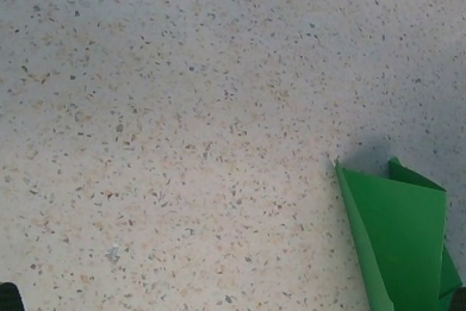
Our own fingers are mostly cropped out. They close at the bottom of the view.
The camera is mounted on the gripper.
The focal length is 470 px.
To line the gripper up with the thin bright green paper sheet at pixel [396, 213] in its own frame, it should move 10.2cm to the right and 10.2cm down.
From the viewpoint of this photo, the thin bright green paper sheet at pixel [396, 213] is 29.2cm away.
